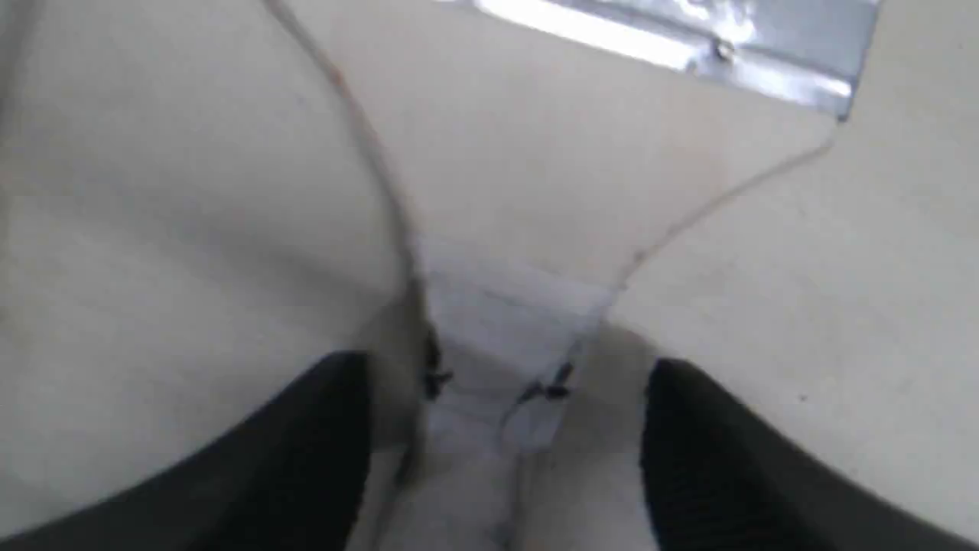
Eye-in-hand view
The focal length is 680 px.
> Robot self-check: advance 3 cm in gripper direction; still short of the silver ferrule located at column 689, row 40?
no
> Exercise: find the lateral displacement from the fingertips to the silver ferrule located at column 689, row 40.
3.1 cm to the right
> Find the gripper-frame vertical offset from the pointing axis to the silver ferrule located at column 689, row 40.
6.1 cm up
